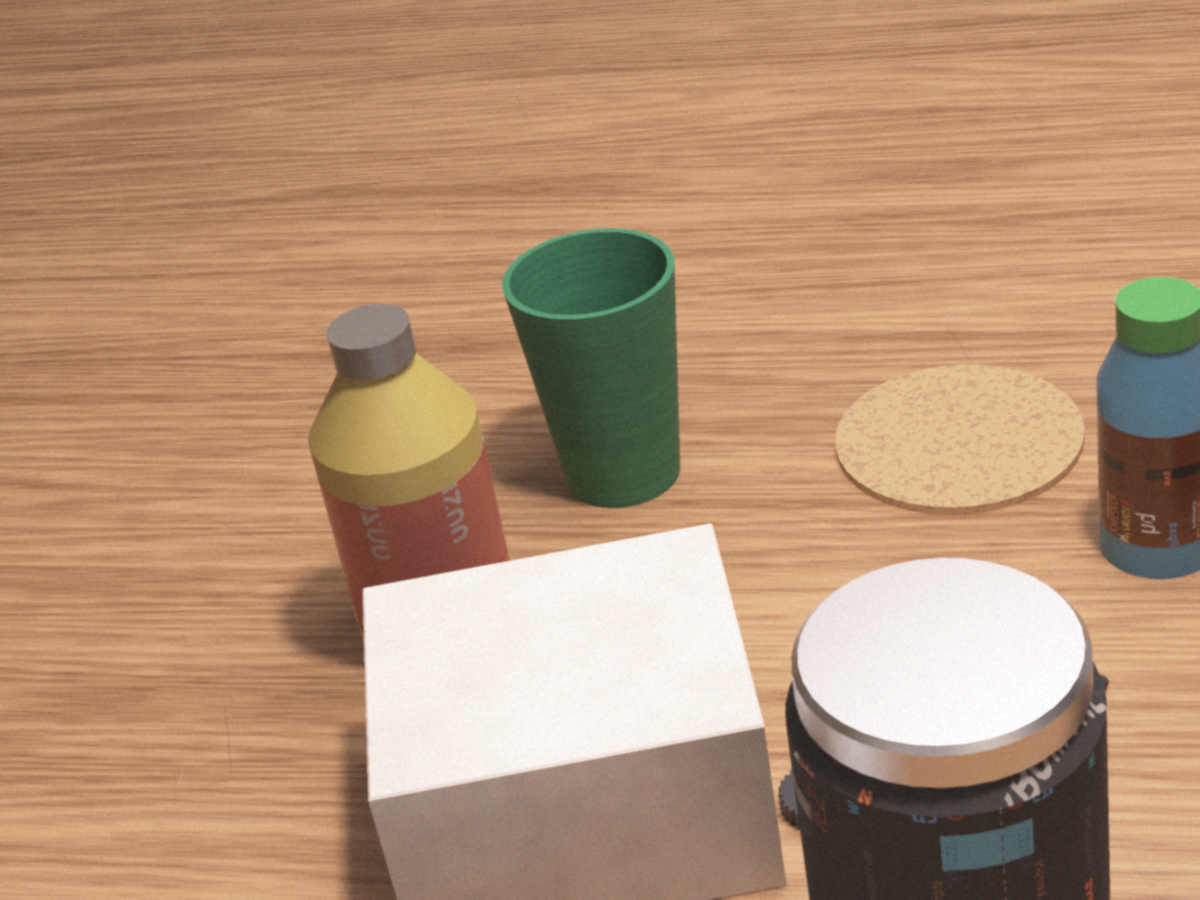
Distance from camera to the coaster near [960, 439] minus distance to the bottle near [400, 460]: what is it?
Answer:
The gap is 0.124 meters.
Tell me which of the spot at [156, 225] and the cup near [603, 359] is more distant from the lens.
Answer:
The spot at [156, 225] is more distant.
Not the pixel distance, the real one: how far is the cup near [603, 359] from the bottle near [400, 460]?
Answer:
Around 0.111 meters, point to point.
